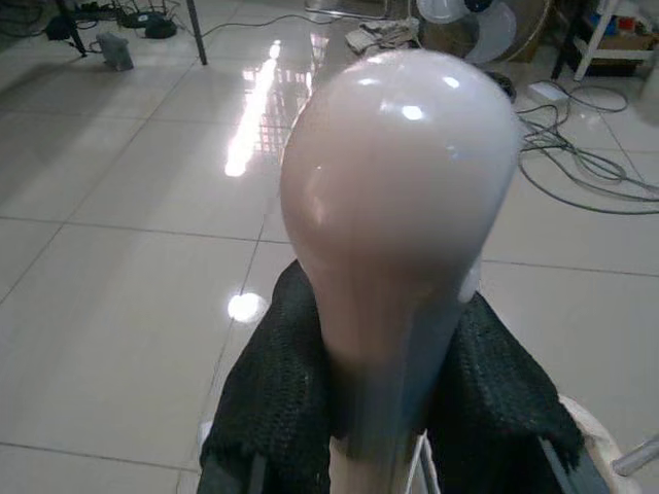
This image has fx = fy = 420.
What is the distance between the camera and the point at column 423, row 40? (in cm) About 147.8 centimeters.
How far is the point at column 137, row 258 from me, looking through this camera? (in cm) Looks like 94.2 centimeters.
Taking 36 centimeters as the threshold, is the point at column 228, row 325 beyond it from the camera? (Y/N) Y
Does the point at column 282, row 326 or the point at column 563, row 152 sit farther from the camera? The point at column 563, row 152 is further.
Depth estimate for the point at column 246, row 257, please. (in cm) Maybe 95.1 centimeters.
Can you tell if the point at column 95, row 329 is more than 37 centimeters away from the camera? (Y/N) Y
